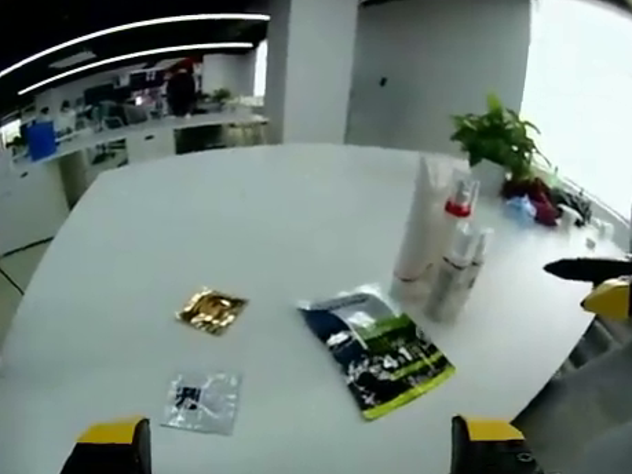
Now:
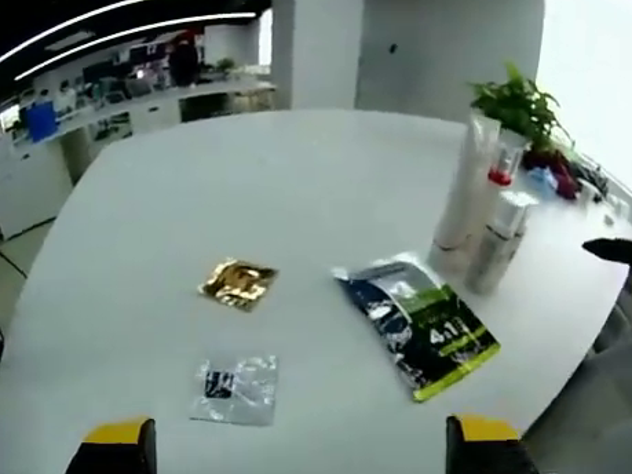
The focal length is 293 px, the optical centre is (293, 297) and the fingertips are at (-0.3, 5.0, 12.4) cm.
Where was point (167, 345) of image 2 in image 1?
[145, 362]
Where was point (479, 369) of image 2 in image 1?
[432, 391]
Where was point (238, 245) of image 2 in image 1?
[216, 275]
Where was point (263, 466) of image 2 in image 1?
[222, 469]
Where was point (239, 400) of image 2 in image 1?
[204, 411]
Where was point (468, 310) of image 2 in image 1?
[425, 337]
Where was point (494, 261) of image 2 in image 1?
[453, 289]
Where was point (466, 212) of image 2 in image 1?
[424, 244]
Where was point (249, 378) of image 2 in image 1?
[214, 392]
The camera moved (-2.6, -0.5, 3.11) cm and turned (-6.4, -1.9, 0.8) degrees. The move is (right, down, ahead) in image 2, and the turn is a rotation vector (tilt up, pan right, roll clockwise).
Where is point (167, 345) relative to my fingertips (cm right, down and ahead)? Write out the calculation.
Match in image 1: (145, 362)
Lens distortion: too large to triangulate
Depth ≈ 24.2 cm
Right of the camera ≈ -11.3 cm
Down from the camera ≈ 4.3 cm
From the fingertips = (right, down, depth) − fingertips = (-11.3, 4.3, 24.2) − (-0.3, 5.0, 12.4) = (-11.0, -0.7, 11.8) cm
If I closed now, would that point be between the fingertips? no
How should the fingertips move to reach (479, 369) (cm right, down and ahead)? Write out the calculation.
Match in image 1: (432, 391)
Lens distortion: too large to triangulate
Depth ≈ 22.5 cm
Right of the camera ≈ 17.2 cm
Down from the camera ≈ 6.7 cm
From the fingertips = (right, down, depth) − fingertips = (17.2, 6.7, 22.5) − (-0.3, 5.0, 12.4) = (17.5, 1.7, 10.1) cm
If I closed now, would that point be between the fingertips? no
